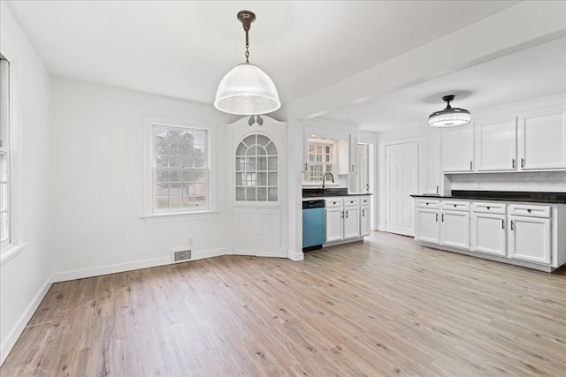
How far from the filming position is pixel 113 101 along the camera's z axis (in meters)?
3.72

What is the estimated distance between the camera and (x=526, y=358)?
6.33ft

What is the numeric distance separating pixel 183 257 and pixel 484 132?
5410 millimetres

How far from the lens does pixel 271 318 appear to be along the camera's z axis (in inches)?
99.3

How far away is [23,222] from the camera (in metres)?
2.40

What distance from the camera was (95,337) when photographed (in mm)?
2219

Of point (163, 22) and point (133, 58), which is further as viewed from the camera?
point (133, 58)

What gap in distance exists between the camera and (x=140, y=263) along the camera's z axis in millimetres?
3930

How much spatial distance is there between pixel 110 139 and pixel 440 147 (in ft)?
18.6

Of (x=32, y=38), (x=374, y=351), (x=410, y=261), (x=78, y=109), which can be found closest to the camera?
(x=374, y=351)

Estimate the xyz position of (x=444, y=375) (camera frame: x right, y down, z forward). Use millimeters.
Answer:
(1033, 1200, 1767)

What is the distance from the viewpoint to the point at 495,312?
2.63 m

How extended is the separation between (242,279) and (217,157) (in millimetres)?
2052

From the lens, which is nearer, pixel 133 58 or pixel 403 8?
pixel 403 8

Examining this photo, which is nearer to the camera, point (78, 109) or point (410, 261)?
point (78, 109)

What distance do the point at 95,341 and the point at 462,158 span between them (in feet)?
19.2

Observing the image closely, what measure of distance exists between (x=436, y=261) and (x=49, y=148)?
5.48m

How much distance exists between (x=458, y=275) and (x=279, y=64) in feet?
11.5

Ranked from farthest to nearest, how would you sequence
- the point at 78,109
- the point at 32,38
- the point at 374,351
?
1. the point at 78,109
2. the point at 32,38
3. the point at 374,351

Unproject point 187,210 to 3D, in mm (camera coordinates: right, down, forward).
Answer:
(-1493, 347, 4336)

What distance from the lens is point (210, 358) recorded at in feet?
6.40

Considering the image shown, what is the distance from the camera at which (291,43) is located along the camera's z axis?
8.37 feet

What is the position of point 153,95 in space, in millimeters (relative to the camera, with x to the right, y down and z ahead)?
(-1881, -1348, 4008)
